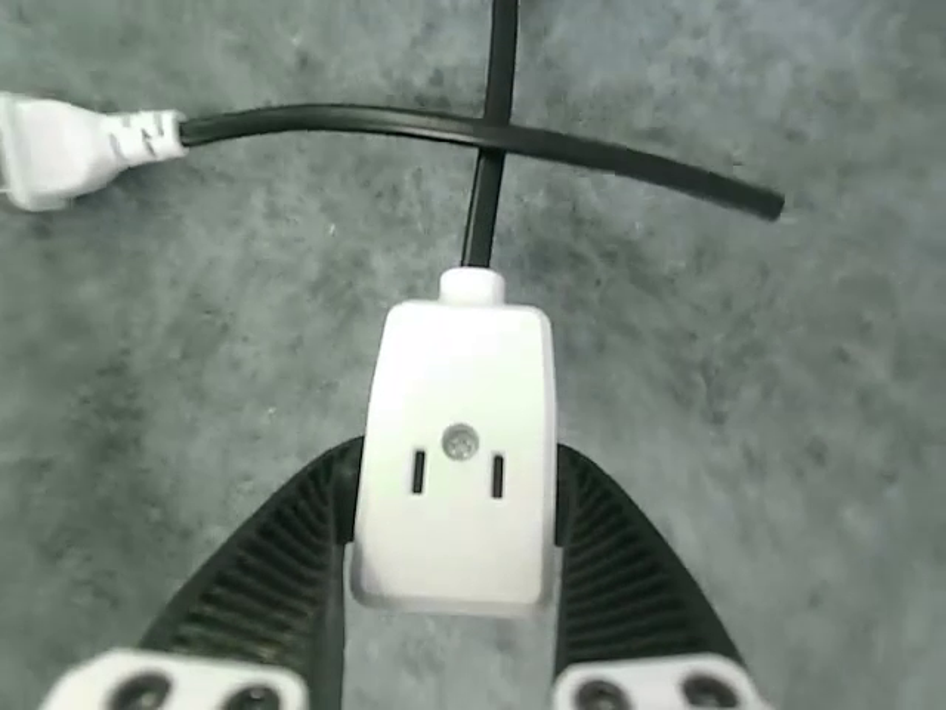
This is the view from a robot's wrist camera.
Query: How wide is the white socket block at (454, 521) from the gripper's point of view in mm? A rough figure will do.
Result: 32
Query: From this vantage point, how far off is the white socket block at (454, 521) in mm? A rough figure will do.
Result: 108
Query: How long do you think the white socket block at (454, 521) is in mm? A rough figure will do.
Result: 57
